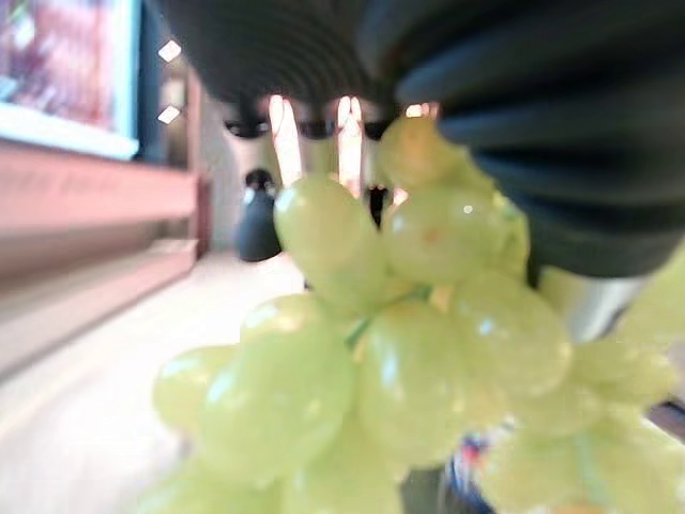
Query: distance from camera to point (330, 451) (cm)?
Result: About 6.9cm.
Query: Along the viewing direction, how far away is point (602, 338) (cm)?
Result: About 7.5cm.
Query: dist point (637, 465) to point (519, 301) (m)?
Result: About 0.059m.
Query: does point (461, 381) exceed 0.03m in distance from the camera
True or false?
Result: True.
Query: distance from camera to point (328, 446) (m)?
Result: About 0.069m.
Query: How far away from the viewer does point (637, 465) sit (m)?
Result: About 0.081m.
